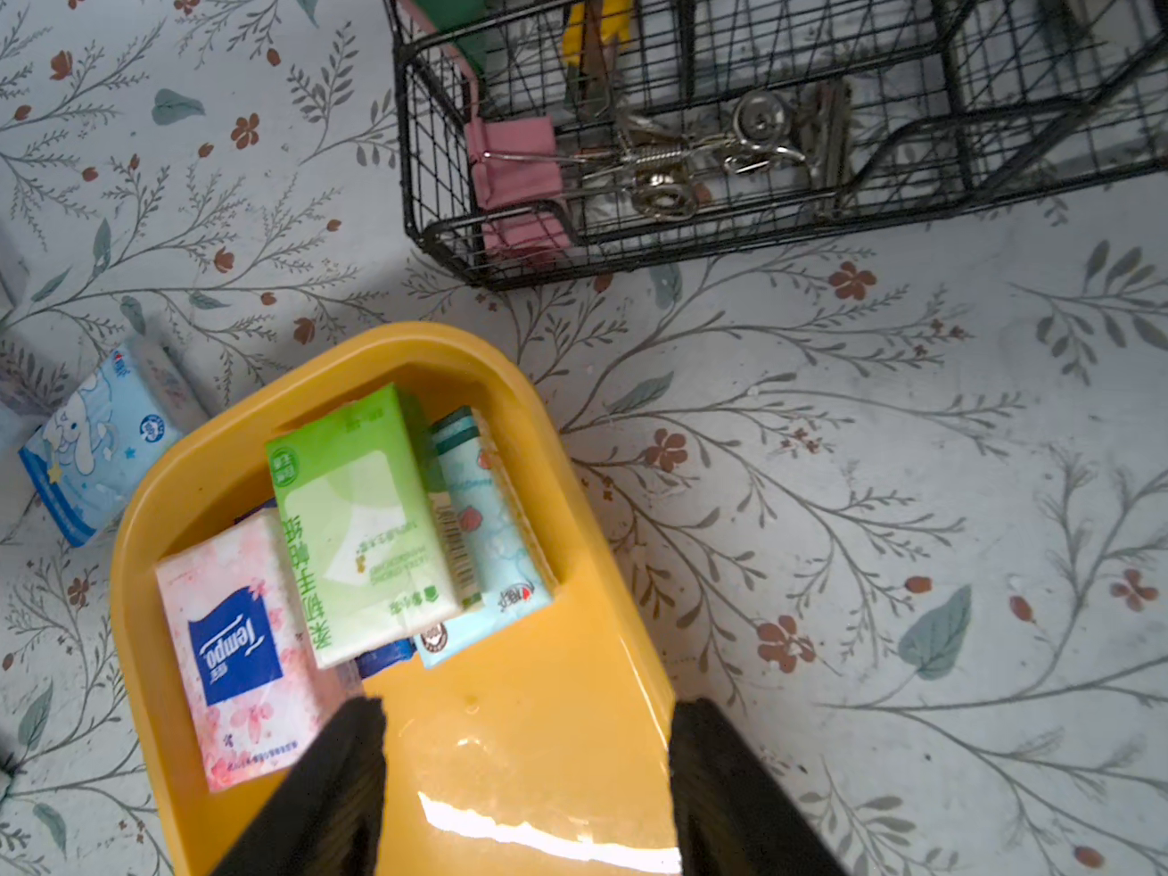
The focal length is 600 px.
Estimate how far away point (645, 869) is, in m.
0.219
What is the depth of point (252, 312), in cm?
29.2
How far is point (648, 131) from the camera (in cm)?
20.1
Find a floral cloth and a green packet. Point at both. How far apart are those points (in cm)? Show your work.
Floral cloth: pixel (997, 477), depth ≈ 21.3 cm
Green packet: pixel (360, 489), depth ≈ 19.8 cm
Offset in the image plane ≈ 22.2 cm
Depth offset = 21.3 - 19.8 = 1.5 cm
Straight-line distance = sqrt(offset in the image plane^2 + depth offset^2) = sqrt(22.2^2 + 1.5^2) = 22.3 cm
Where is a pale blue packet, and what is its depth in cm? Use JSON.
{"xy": [128, 410], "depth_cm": 26.4}
